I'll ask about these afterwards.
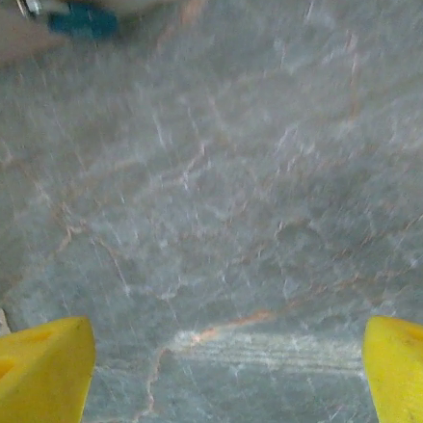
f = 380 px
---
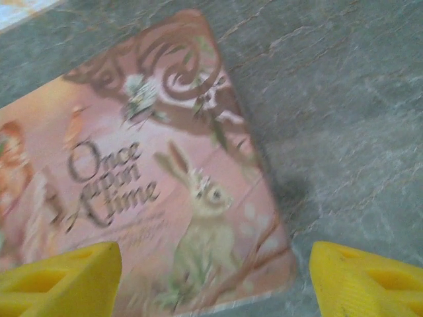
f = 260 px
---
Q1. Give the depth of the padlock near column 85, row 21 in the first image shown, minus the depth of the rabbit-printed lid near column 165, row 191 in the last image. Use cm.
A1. 3.7 centimeters

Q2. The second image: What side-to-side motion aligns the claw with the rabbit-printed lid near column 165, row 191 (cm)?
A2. 2.9 centimeters to the left

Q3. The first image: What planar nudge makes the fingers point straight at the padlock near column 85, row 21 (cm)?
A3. 7.2 centimeters to the left and 6.7 centimeters up

